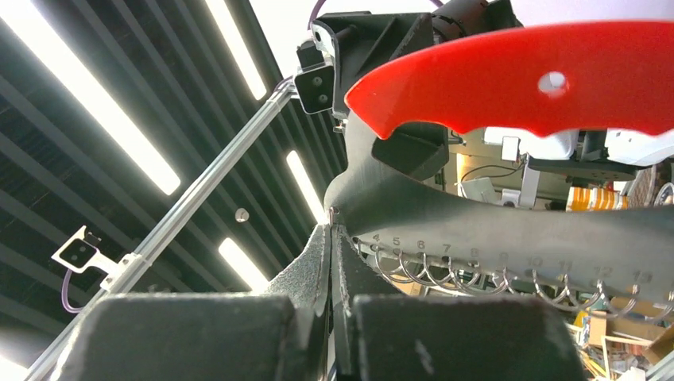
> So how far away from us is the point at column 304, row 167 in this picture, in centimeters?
310.7 cm.
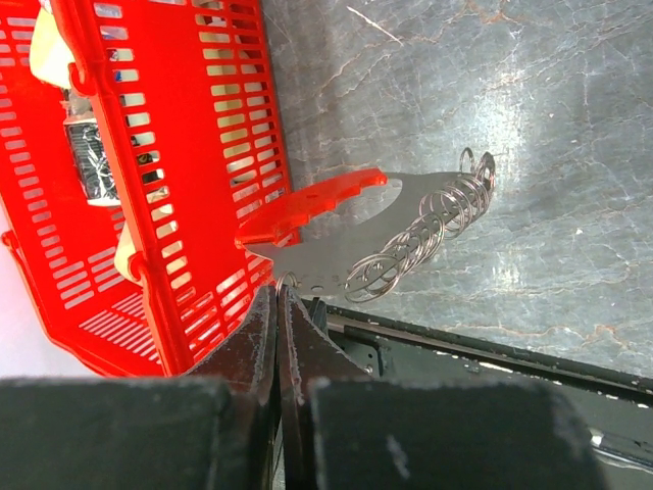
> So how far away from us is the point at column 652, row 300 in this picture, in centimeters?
36.7 cm.
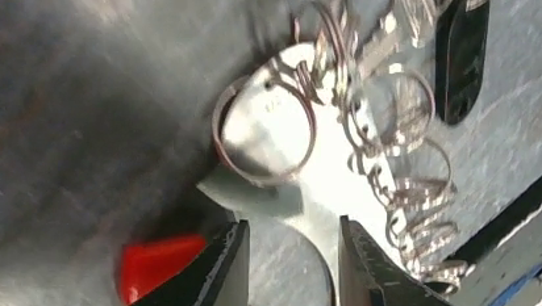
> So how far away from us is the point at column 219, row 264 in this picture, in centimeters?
10.9 cm.
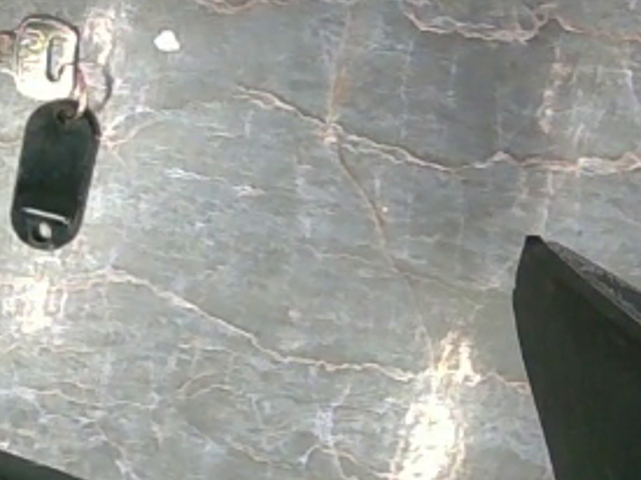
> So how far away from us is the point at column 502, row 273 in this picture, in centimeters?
30.7 cm.
